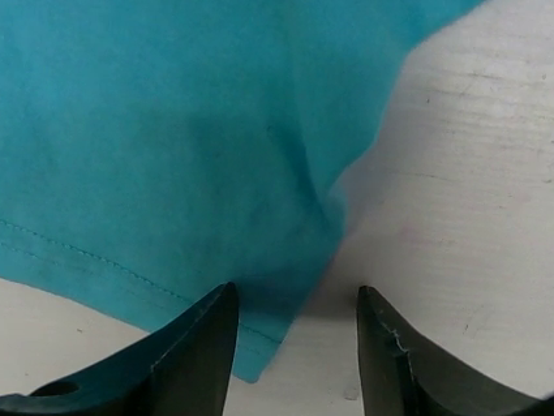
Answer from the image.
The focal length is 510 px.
Check whether the surface at 90,254 lies at a greater depth than the surface at 349,88. Yes or no? Yes.
the depth at the surface at 172,236? 14.2 cm.
For this image, determine the depth of the surface at 377,281. 14.3 cm.
what's the real distance the surface at 377,281 to the surface at 172,236 5.8 cm.
